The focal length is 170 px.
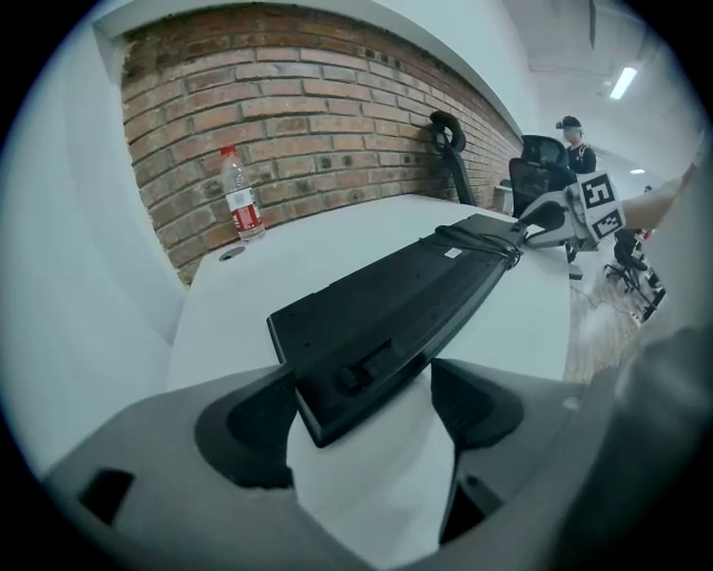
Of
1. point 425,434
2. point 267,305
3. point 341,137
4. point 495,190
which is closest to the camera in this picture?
point 425,434

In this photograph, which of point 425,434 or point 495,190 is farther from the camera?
point 495,190

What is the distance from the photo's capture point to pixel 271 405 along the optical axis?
64mm

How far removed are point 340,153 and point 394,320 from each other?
21.67 inches

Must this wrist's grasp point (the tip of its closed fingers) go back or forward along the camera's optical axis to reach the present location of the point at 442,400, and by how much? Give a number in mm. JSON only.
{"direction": "back", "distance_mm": 29}

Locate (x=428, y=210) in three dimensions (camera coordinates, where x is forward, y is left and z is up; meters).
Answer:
(0.455, -0.198, 0.215)

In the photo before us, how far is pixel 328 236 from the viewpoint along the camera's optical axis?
34.1 cm

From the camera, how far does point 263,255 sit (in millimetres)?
301

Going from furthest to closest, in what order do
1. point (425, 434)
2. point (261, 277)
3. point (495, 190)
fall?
1. point (495, 190)
2. point (261, 277)
3. point (425, 434)

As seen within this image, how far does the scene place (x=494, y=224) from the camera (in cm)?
21.5

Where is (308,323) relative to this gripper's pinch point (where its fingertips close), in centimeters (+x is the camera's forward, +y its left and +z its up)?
(2.0, 5.1, 2.1)

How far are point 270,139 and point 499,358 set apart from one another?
0.603 metres

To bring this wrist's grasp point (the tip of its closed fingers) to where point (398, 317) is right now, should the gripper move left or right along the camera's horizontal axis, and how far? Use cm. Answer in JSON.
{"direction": "right", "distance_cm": 2.0}

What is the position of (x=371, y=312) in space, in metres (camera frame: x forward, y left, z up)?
(0.130, -0.008, -0.023)

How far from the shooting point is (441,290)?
0.137 m

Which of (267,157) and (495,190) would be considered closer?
(267,157)

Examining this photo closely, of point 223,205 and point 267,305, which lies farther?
point 223,205

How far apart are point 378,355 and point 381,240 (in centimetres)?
23.8

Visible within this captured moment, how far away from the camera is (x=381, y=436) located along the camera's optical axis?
0.289 ft

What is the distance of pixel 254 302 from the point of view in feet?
0.643

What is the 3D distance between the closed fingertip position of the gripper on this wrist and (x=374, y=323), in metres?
0.027

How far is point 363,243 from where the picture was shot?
301 mm

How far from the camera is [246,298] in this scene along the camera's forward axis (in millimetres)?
205

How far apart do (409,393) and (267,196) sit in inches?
20.30

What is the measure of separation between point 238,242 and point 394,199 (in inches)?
21.62

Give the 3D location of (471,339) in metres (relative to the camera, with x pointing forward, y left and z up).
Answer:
(0.138, -0.104, -0.053)

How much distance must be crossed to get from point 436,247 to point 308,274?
0.173 metres
